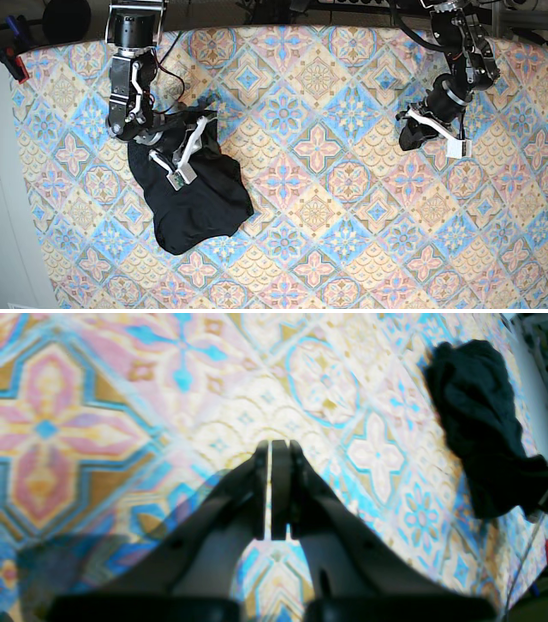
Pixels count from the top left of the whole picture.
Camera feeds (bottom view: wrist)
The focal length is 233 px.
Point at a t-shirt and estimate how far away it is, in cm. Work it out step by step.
Location: (475, 420)
Edge pixels: (456, 347), (517, 505)
Apparent size = sqrt((517 - 456)^2 + (505 - 347)^2) = 169 px
Physical size: about 23.9 cm
Depth = focal length * physical size / apparent size = 233 * 23.9 / 169 = 33.0 cm
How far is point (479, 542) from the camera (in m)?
0.309
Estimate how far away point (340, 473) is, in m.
0.203
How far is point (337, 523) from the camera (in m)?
0.071
